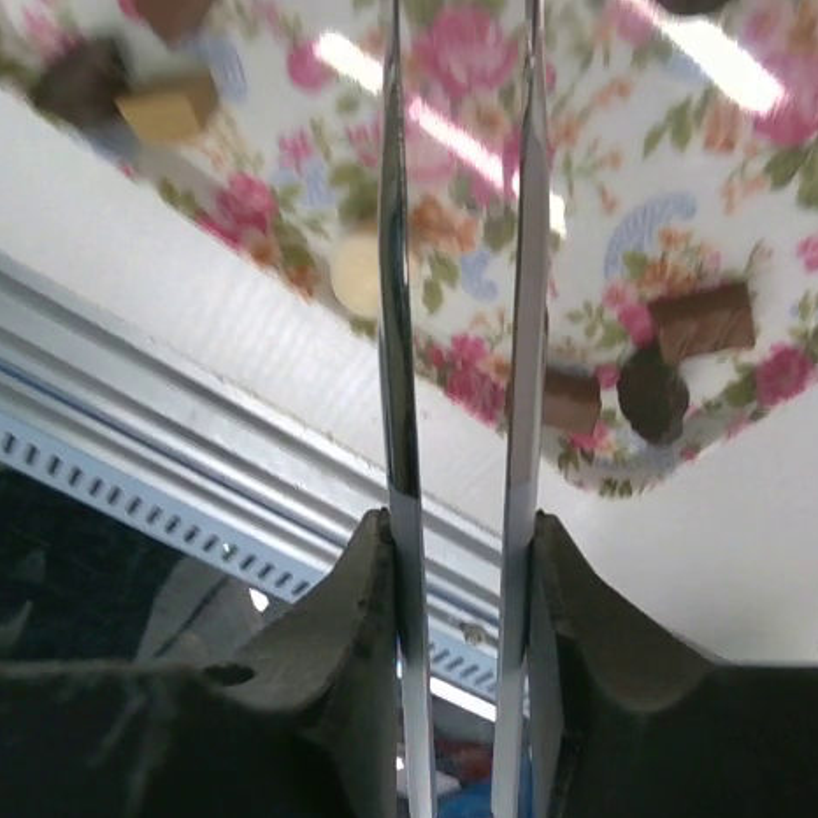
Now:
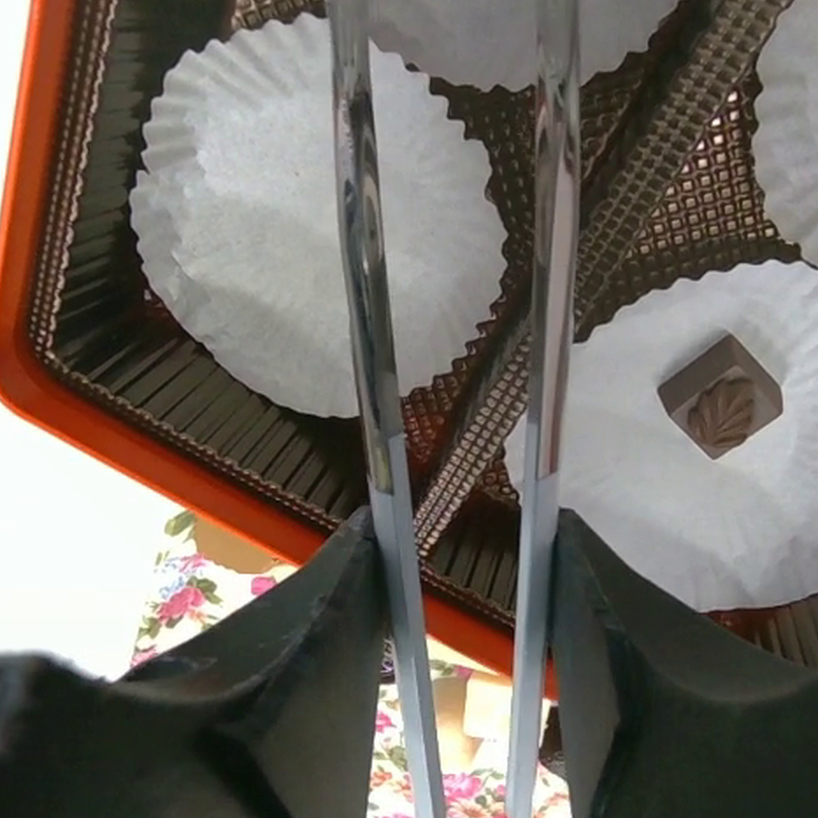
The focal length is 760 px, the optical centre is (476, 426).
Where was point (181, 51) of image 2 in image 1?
out of view
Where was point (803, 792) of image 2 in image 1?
on the gripper
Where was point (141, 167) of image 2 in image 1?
out of view
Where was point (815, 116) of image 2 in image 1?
out of view
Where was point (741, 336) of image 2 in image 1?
out of view
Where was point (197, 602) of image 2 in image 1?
out of view
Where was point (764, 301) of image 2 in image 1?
out of view
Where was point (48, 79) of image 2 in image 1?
out of view
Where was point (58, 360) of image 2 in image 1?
out of view
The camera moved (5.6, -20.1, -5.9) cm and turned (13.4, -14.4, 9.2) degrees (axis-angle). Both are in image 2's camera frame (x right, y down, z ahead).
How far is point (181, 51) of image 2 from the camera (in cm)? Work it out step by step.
Same point in image 1: out of view, so can't triangulate
Estimated depth ~ 15.7 cm
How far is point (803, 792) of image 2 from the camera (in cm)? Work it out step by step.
Same point in image 1: it moves with the camera, so can't triangulate
Estimated depth ~ 3.8 cm
